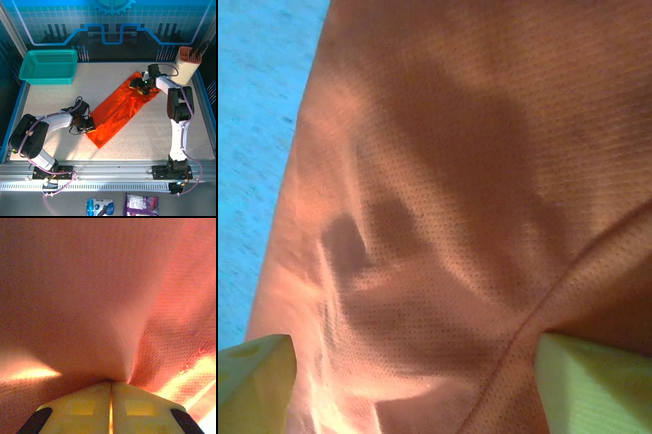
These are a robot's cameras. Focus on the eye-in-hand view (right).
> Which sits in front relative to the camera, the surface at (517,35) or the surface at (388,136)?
The surface at (517,35)
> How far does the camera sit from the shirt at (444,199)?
10.0 cm
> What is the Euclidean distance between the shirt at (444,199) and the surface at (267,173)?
11.0 cm
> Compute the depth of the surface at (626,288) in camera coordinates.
7.9 cm
